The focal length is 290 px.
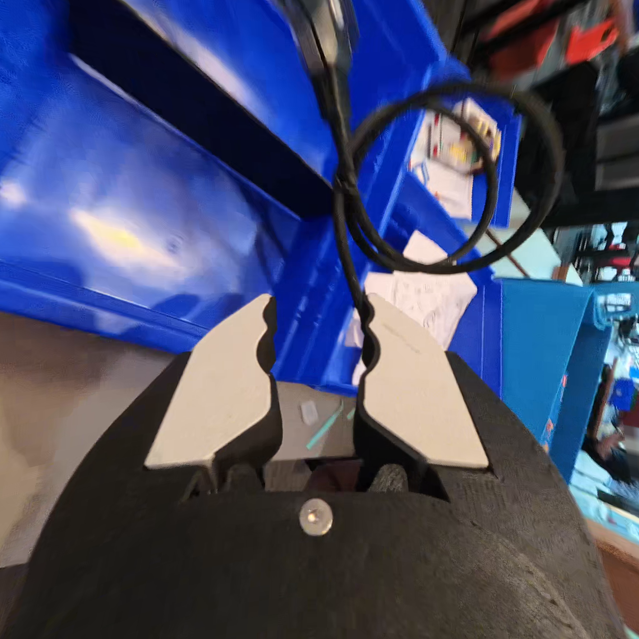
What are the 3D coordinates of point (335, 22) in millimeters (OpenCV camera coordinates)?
(7, -137, 133)

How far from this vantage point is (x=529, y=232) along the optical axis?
15.5 cm

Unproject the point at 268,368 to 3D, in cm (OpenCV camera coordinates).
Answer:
(-1.9, 1.8, 10.6)

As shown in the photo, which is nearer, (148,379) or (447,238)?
(148,379)

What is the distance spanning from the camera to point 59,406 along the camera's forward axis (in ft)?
0.651

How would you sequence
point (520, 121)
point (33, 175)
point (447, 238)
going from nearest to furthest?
point (33, 175), point (447, 238), point (520, 121)

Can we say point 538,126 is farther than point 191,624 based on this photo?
Yes

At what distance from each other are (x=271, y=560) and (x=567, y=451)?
73.0cm

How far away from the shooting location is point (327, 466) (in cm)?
48.6

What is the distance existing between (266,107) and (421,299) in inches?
10.55

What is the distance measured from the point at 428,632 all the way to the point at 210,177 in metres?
0.270

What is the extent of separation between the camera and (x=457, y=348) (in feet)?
1.498

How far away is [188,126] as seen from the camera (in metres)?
0.205

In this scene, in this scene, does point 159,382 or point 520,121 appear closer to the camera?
point 159,382

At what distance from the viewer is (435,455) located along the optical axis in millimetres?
63

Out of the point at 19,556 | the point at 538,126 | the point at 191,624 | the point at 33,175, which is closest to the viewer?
the point at 191,624

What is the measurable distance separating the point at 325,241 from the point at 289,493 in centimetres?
22.4

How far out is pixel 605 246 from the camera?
13.439 feet

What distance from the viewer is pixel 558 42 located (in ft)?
8.605

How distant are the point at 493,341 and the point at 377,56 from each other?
1.236 feet

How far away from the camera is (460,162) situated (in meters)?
0.539

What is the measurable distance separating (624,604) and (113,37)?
56.59 inches

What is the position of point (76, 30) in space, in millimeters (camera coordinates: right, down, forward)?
(-129, -153, 153)
